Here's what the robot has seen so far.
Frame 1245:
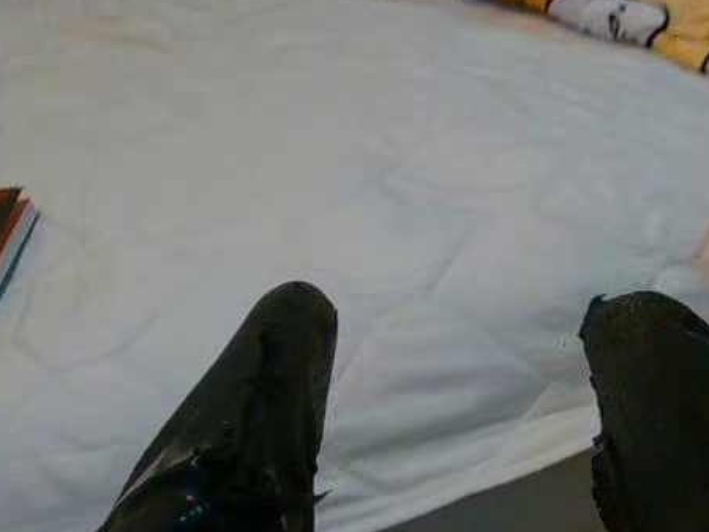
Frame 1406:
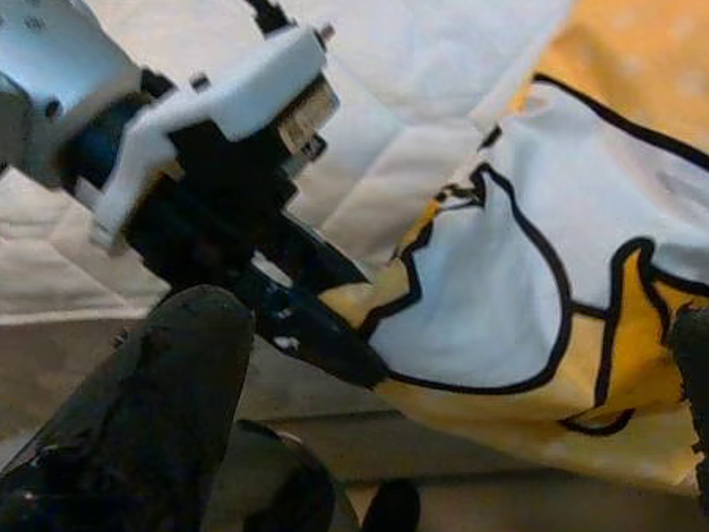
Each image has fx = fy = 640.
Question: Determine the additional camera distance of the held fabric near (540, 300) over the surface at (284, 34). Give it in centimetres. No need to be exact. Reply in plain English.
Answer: Relative to the surface at (284, 34), the held fabric near (540, 300) is further back by 5 centimeters.

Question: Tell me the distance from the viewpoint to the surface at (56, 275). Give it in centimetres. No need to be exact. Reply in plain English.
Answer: In camera coordinates, the surface at (56, 275) has a depth of 45 centimeters.

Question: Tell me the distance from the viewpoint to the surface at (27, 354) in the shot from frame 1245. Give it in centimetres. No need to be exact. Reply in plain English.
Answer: The depth of the surface at (27, 354) in the shot from frame 1245 is 41 centimeters.

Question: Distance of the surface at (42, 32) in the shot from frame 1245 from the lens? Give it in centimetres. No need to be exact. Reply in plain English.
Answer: The z-distance from the camera to the surface at (42, 32) in the shot from frame 1245 is 85 centimeters.

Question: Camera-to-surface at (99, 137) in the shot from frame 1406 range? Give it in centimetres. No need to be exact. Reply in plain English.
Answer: The range from the camera to the surface at (99, 137) in the shot from frame 1406 is 24 centimeters.

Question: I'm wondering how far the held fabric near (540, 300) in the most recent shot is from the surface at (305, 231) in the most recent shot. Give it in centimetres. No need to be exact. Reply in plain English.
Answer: The real-world distance between the surface at (305, 231) in the most recent shot and the held fabric near (540, 300) in the most recent shot is approximately 11 centimeters.

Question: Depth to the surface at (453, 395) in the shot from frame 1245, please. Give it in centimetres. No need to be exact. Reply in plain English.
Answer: In camera coordinates, the surface at (453, 395) in the shot from frame 1245 has a depth of 37 centimeters.

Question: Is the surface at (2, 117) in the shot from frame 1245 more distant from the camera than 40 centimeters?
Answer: Yes.

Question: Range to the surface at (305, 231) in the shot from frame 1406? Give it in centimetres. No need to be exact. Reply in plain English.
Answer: The surface at (305, 231) in the shot from frame 1406 sits 28 centimeters from the camera.

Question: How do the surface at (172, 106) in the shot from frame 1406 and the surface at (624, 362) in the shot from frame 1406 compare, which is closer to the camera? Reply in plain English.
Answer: In the depth comparison of the surface at (172, 106) in the shot from frame 1406 and the surface at (624, 362) in the shot from frame 1406, the closer one is the surface at (172, 106) in the shot from frame 1406.

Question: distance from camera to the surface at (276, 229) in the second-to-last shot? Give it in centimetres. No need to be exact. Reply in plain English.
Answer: The surface at (276, 229) in the second-to-last shot lies at roughly 46 centimeters from the camera.

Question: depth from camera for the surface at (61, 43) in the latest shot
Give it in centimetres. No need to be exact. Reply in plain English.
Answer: The surface at (61, 43) in the latest shot is at a depth of 23 centimeters.

